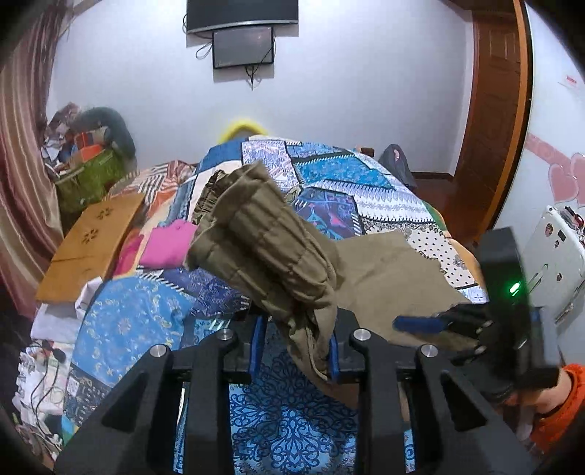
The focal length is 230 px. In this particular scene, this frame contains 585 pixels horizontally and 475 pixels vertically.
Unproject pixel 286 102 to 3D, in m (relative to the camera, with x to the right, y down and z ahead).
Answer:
(-0.047, -0.930, 1.377)

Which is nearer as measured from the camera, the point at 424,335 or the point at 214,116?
the point at 424,335

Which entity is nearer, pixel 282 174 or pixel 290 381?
pixel 290 381

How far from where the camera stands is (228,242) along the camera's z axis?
0.274 ft

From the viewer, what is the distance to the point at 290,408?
152 millimetres

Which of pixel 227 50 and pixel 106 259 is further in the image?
pixel 227 50

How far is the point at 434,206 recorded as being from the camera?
5.126 ft

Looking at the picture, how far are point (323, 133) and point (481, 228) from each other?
1.33 meters

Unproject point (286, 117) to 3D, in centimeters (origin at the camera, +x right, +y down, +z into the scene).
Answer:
(-4.8, -84.2, 144.4)

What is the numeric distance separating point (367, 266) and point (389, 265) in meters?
0.04

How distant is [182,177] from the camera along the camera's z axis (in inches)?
36.80

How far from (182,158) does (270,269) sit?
1709mm

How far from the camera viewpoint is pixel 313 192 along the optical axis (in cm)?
48.7

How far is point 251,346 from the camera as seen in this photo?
0.251 feet

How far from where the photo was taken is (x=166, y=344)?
0.25 meters

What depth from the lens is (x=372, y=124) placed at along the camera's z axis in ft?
5.15

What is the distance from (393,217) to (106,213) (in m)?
0.94

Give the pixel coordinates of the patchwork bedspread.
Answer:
[329,175]
